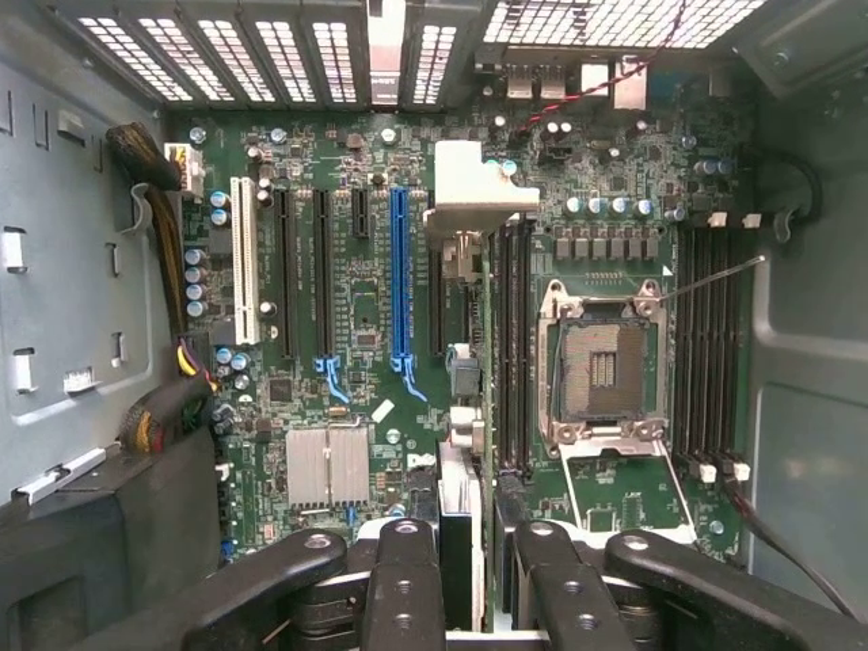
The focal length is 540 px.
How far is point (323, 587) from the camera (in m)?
0.094
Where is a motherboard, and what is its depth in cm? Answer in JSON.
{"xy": [342, 322], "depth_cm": 29.4}
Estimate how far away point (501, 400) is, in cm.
30.2
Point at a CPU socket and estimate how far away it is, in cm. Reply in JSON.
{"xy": [601, 345], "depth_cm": 30.5}
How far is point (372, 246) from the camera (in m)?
0.292
